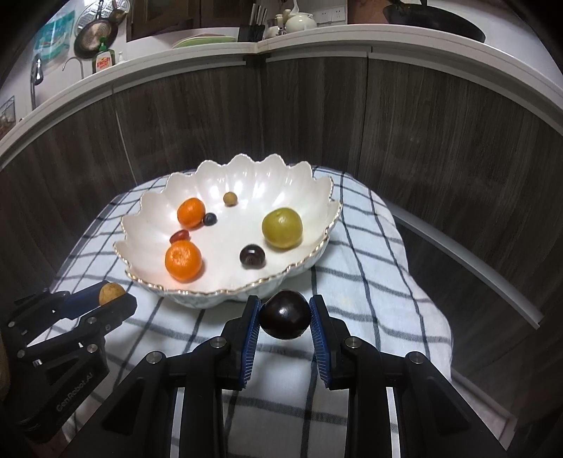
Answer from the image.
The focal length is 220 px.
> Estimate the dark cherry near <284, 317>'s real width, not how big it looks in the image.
2.7 centimetres
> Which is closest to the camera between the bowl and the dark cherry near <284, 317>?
the dark cherry
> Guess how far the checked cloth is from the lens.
13.2 centimetres
